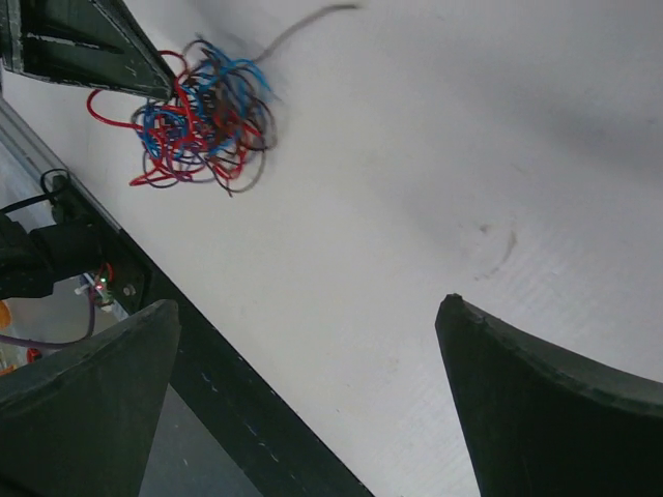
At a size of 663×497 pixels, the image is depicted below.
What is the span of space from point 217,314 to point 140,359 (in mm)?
310

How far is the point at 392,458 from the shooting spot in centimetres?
33.6

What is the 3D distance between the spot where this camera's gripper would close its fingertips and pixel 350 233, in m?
0.155

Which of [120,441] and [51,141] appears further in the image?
[51,141]

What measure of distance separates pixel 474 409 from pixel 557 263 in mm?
141

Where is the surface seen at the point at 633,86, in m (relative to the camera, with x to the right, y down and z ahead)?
(0.128, -0.069, 0.194)

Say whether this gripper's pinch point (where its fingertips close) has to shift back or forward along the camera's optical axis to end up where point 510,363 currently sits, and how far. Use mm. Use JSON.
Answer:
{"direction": "back", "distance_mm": 52}

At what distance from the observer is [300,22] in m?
0.276

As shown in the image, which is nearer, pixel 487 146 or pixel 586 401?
pixel 586 401

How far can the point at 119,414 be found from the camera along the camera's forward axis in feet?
0.327

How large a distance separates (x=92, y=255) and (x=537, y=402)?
50.7 centimetres

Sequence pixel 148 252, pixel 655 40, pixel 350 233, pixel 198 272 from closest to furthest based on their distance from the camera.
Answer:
pixel 655 40 < pixel 350 233 < pixel 198 272 < pixel 148 252

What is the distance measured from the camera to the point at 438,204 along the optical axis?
0.850 feet

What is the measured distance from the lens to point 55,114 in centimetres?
48.9

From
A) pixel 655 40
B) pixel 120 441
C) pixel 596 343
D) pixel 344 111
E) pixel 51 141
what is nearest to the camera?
pixel 120 441

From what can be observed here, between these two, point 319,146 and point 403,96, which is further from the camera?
point 319,146

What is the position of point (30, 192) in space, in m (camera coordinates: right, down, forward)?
(-0.418, -0.079, 0.594)

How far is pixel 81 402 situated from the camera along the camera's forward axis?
0.272 feet

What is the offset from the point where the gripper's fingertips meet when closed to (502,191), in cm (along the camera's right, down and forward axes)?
(9.8, -4.8, 8.8)

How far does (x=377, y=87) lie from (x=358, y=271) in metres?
0.118

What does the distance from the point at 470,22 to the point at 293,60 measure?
0.373 ft

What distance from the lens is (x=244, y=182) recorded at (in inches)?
13.53

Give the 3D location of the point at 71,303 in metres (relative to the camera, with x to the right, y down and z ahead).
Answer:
(-0.370, 0.078, 0.612)

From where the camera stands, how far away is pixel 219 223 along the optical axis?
37.5cm

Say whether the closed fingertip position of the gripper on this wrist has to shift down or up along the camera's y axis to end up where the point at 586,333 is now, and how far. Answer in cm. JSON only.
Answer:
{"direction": "down", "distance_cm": 2.6}

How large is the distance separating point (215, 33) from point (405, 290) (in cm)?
22.6

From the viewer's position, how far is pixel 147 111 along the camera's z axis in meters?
0.328
